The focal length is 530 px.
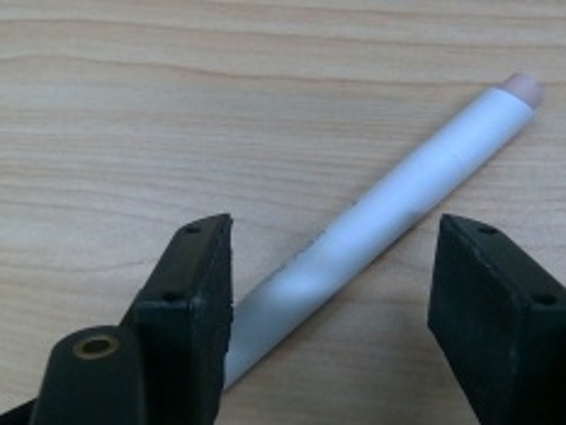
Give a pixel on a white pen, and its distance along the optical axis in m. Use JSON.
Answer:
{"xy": [387, 205], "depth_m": 0.117}

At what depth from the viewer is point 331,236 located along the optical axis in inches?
4.54

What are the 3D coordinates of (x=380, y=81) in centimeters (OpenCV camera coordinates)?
(2.6, -3.5, 14.3)

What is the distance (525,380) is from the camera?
71 millimetres

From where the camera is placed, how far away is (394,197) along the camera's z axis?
0.117 meters

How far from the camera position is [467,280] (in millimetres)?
84

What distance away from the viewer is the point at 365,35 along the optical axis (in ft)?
0.490

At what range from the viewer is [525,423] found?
73 mm

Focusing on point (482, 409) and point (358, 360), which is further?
point (358, 360)

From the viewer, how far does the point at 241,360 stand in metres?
0.112

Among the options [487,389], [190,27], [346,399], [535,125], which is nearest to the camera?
[487,389]

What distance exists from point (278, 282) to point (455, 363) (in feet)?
0.128

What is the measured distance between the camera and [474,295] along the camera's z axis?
81mm

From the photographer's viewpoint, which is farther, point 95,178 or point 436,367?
point 95,178

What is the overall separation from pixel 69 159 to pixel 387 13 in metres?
0.097

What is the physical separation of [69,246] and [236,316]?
5.1 centimetres

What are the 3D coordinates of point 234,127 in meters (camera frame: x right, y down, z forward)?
(-0.013, -0.023, 0.142)

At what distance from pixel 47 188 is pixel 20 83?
0.038 m
